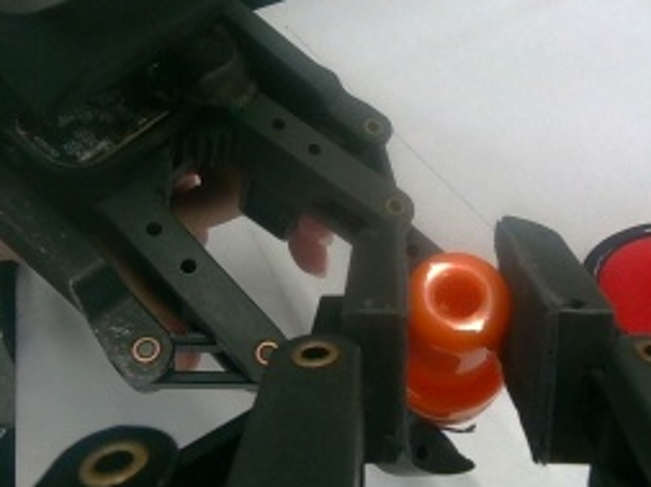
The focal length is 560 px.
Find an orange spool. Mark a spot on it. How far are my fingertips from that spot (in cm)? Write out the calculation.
Where the fingertips would meet: pixel (446, 277), depth ~ 11.2 cm
Orange spool: pixel (459, 320), depth ~ 9.3 cm
Forward = object depth - fingertip depth = 9.3 - 11.2 = -1.9 cm
Right of the fingertips ~ 0.1 cm
Down from the fingertips ~ 0.6 cm
Distance = sqrt(forward**2 + right**2 + down**2) = sqrt((-1.9)**2 + 0.1**2 + 0.6**2) = 2.0 cm
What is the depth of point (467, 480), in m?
0.17
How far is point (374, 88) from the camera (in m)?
0.34
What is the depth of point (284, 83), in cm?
14.9
